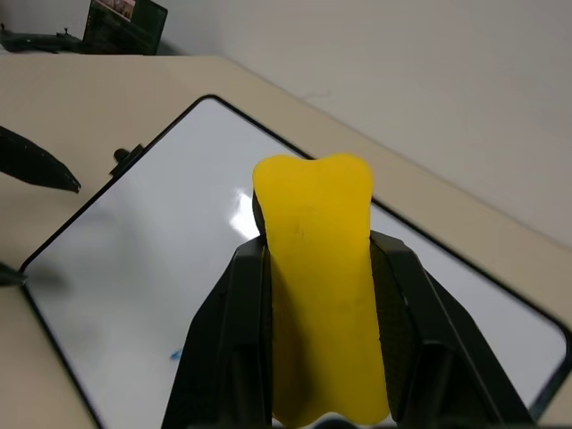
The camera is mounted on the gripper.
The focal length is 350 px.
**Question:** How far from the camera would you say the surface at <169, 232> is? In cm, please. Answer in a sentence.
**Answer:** Along the camera's viewing axis, the surface at <169, 232> is 24.0 centimetres out.

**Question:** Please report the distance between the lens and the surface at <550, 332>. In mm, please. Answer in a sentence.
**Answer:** The depth of the surface at <550, 332> is 169 millimetres.

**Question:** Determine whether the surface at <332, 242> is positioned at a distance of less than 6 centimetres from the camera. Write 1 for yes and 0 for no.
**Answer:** 0

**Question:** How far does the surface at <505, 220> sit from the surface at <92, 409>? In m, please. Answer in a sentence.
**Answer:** The actual distance between the surface at <92, 409> and the surface at <505, 220> is close to 0.464 metres.

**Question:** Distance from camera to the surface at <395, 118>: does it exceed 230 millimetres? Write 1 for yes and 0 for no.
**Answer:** 1

